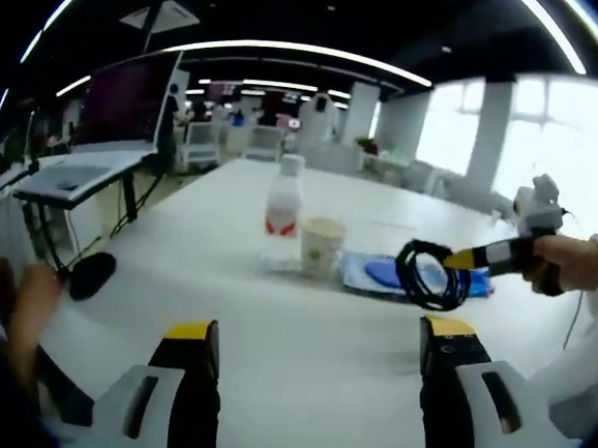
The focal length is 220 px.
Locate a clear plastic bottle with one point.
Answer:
(285, 214)

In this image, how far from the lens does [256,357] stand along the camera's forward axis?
0.202 m

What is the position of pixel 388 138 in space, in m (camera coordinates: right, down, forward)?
(2.429, -2.383, 5.363)

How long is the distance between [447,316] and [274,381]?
0.977 feet

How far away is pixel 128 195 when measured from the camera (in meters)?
0.486

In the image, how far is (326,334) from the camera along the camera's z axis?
9.63 inches

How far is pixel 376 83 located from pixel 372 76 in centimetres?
54.9

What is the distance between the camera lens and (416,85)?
4042 mm

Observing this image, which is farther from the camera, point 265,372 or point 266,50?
point 266,50

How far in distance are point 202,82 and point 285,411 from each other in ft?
20.994

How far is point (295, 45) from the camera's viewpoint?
10.347 feet

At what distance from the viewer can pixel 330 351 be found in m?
0.222

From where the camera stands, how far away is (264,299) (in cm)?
28.6

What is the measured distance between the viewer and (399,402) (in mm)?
156

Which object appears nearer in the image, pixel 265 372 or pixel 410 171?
pixel 265 372

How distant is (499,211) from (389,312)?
2832mm

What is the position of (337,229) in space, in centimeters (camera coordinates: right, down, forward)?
(6.2, 0.8, 34.6)

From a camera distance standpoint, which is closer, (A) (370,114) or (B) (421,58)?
(B) (421,58)
